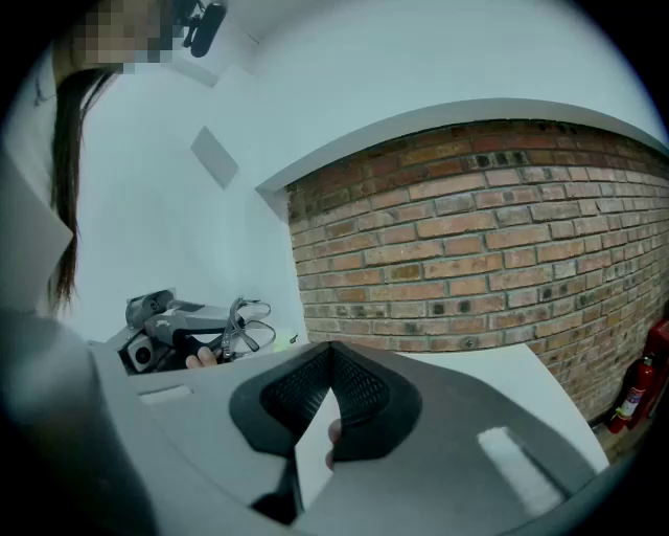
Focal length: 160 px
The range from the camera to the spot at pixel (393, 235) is 0.469 meters.
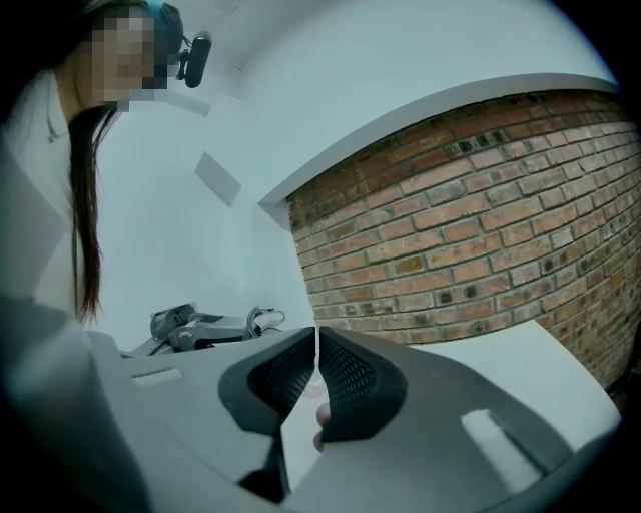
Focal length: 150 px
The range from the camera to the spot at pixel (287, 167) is 0.479 meters.
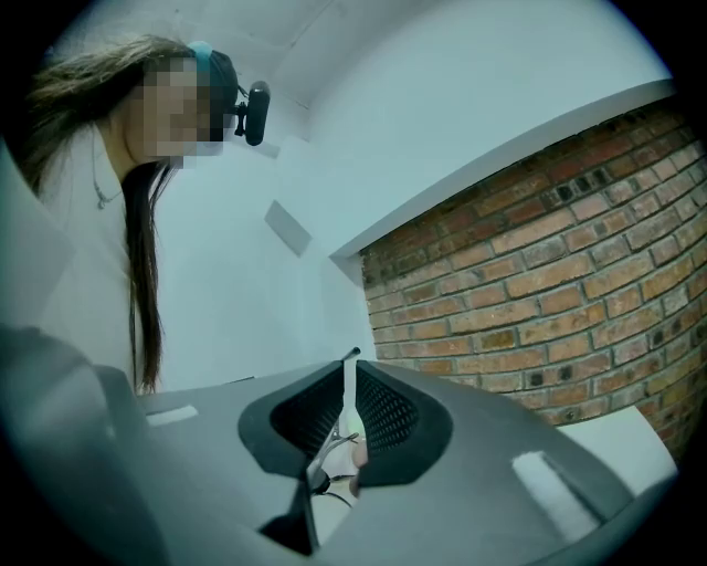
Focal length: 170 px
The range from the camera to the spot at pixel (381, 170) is 0.461 meters.
